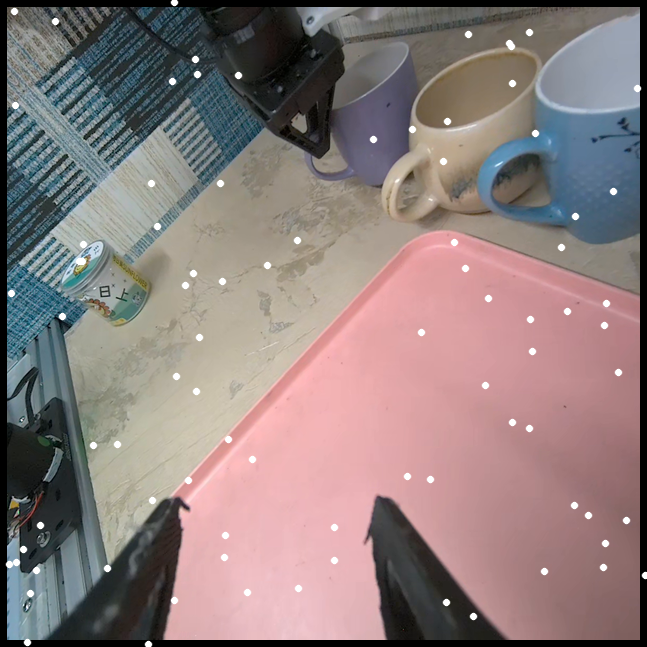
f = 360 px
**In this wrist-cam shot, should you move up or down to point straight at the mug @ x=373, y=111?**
up

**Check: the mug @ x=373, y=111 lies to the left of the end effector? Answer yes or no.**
No

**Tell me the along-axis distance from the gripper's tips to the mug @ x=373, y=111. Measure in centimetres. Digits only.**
28.6

